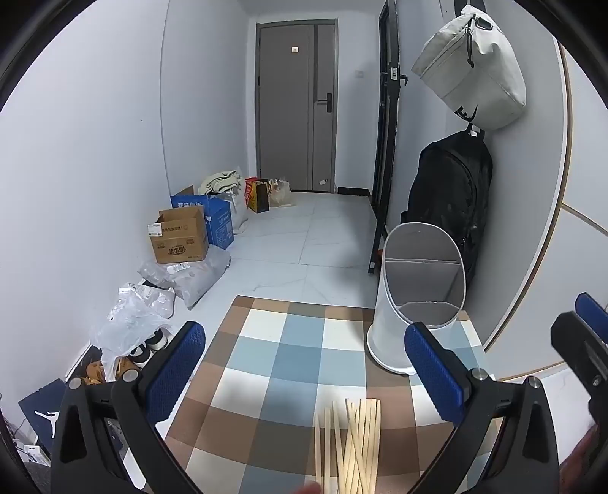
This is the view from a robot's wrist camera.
Say which is more distant from the camera: the grey door near (296, 106) or the black backpack near (452, 193).
[A] the grey door
[B] the black backpack
=> [A] the grey door
Which has more distance from the camera: the checked tablecloth near (265, 360) or the spot at (465, 168)?
[A] the spot at (465, 168)
[B] the checked tablecloth near (265, 360)
=> [A] the spot at (465, 168)
Along the viewing direction, how far away is the spot at (358, 413)?
[A] 76 centimeters
[B] 34 centimeters
[C] 23 centimeters
[D] 51 centimeters
=> [C] 23 centimeters
